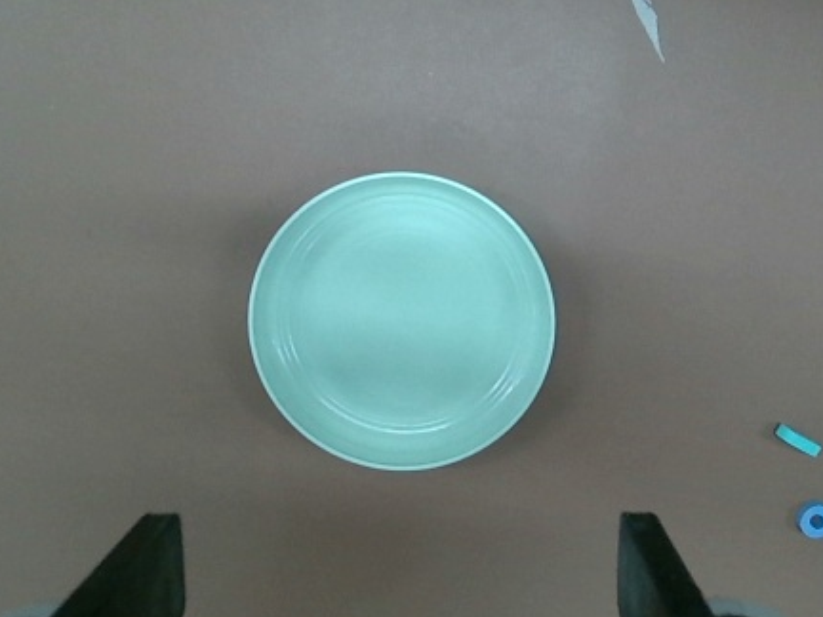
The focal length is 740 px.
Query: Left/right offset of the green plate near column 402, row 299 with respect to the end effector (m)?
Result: From here, 0.022 m left.
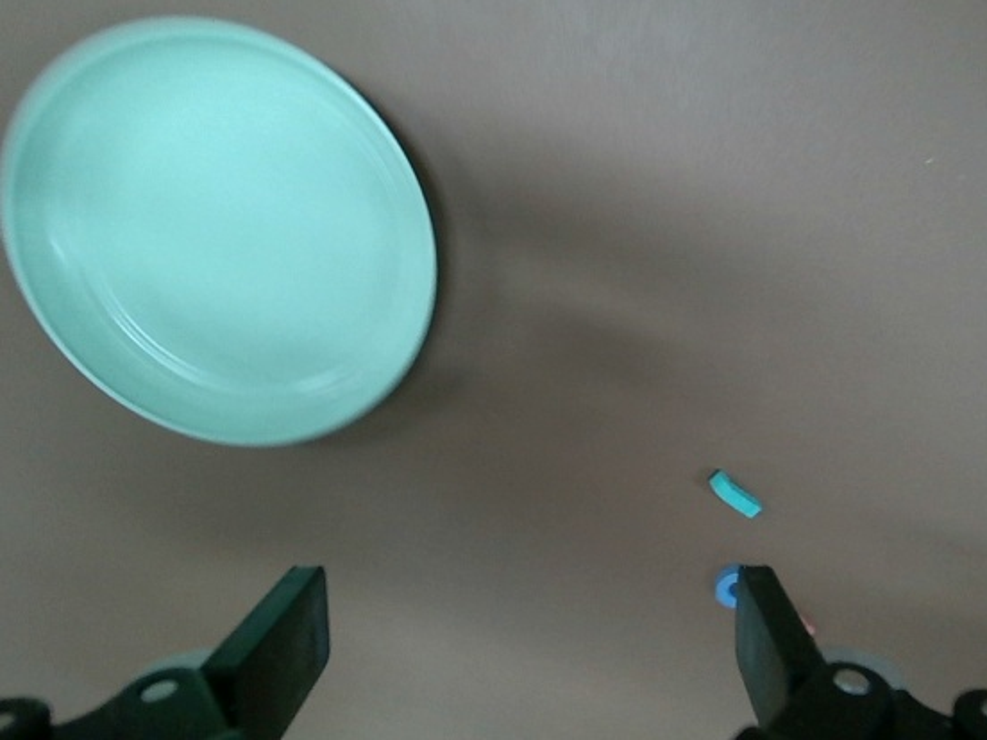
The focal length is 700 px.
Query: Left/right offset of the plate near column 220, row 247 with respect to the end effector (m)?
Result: From here, 0.167 m left.
